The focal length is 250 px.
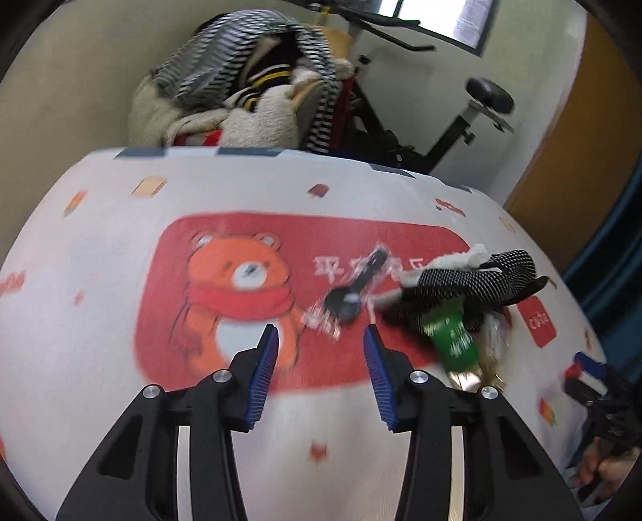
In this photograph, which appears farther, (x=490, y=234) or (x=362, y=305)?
(x=490, y=234)

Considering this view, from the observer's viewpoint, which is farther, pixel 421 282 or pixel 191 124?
pixel 191 124

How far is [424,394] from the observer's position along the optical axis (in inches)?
2.58

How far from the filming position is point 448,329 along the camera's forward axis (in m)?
0.165

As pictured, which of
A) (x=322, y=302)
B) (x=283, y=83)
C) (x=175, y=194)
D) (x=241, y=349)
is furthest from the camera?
(x=283, y=83)

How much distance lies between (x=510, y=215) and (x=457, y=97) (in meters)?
0.694

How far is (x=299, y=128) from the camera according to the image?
48.6 centimetres

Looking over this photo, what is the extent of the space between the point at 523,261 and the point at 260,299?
0.750 ft

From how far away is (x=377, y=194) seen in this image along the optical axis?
33.7 cm

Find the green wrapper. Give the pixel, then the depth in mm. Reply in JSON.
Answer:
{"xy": [454, 335], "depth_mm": 162}

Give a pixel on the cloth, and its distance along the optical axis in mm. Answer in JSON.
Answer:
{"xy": [474, 283], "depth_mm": 176}

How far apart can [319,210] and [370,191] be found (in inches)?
4.18

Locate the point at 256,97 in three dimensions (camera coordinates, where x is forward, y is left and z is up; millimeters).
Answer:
(476, 150, 403)

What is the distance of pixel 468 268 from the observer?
0.213m

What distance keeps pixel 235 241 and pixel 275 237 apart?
3.9 cm

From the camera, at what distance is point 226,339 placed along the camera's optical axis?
0.505 feet

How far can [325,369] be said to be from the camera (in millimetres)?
156

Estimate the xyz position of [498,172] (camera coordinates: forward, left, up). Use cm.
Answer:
(88.3, -85.5, 44.8)

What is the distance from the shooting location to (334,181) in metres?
0.334
